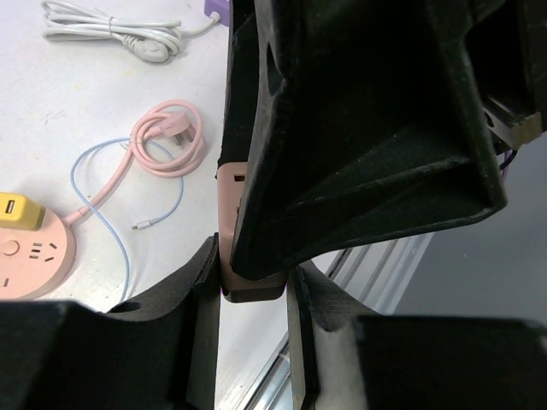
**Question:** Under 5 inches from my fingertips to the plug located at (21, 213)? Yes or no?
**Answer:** No

